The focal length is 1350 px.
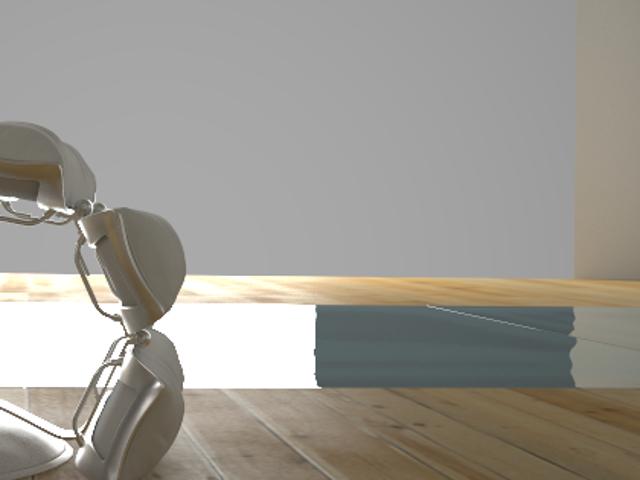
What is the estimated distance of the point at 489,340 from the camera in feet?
11.4

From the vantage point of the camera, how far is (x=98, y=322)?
380 cm

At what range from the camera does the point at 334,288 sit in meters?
6.14

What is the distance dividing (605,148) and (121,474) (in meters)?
6.81

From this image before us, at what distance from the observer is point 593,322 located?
13.9ft

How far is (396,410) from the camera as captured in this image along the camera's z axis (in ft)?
6.97

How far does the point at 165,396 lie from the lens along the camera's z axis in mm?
1371

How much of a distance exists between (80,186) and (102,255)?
23cm

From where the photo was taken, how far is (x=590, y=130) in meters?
7.87

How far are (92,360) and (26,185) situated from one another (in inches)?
56.1

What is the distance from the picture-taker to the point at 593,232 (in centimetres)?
788

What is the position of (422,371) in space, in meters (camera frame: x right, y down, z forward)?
(0.20, 0.26, 2.71)

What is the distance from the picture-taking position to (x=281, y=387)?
93.6 inches

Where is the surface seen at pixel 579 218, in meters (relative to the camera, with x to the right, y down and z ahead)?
(1.45, -0.12, 7.86)

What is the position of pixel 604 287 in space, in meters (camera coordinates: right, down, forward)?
(1.37, 0.23, 6.83)

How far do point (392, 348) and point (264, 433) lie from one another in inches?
53.9
